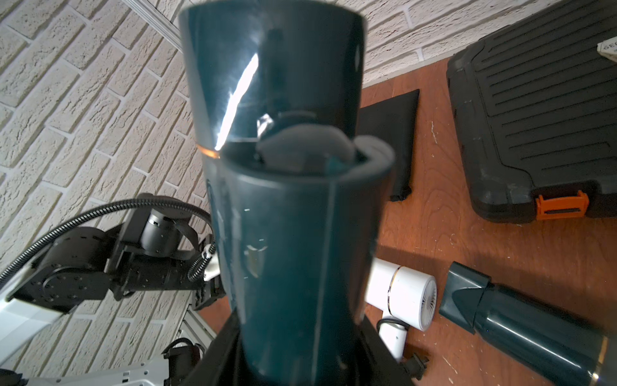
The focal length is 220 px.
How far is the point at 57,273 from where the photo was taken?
0.24 metres

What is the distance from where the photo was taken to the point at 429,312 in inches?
11.45

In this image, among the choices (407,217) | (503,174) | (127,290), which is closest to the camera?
(503,174)

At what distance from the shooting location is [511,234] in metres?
0.28

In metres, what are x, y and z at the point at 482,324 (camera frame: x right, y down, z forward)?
(0.198, 0.134, 0.232)

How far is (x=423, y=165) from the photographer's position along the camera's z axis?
39.6 centimetres

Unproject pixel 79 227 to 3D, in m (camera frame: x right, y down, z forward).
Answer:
(-0.265, 0.043, 0.262)

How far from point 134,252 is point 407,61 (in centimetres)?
64.7

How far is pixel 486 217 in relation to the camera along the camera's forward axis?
280mm

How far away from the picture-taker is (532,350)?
20.1 cm

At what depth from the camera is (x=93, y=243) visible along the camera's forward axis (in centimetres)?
25.9

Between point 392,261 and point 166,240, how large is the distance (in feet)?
1.14

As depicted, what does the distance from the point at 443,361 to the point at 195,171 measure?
31.02 inches

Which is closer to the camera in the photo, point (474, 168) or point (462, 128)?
point (474, 168)

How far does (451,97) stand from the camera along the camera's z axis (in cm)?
34.2

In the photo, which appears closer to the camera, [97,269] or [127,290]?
[97,269]
